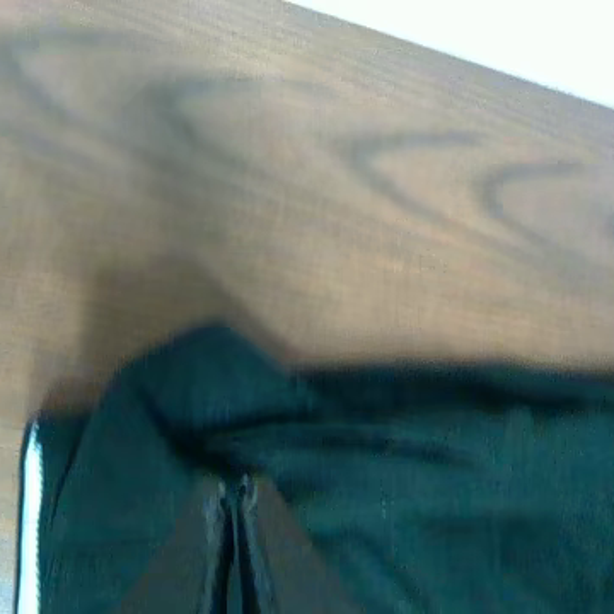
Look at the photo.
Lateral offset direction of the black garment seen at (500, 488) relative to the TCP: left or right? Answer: right
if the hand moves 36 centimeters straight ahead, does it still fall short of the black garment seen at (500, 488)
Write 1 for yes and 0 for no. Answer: 0
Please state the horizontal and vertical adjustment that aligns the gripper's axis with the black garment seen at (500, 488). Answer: right 13.8 centimeters and down 13.9 centimeters
